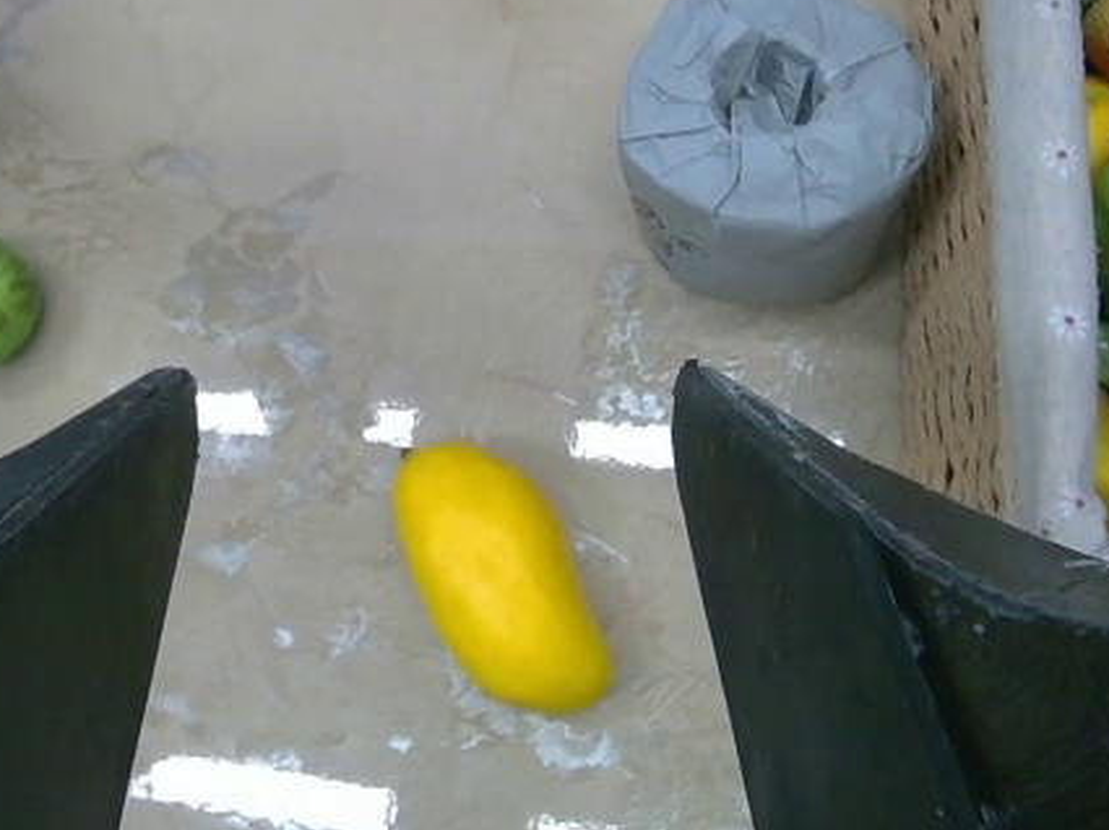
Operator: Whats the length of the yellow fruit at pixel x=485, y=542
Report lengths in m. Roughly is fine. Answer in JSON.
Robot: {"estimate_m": 0.11}
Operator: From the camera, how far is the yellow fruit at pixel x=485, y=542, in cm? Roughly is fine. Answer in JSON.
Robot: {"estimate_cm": 40}
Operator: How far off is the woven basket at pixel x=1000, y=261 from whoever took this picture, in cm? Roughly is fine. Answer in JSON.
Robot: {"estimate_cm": 28}
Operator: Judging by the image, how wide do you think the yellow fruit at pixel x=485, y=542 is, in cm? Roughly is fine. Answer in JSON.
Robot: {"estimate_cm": 6}
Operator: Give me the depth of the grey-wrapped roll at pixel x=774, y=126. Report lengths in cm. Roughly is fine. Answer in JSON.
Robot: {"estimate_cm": 37}
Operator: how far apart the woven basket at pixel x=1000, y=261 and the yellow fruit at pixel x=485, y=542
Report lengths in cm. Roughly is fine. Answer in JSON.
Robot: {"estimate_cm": 21}
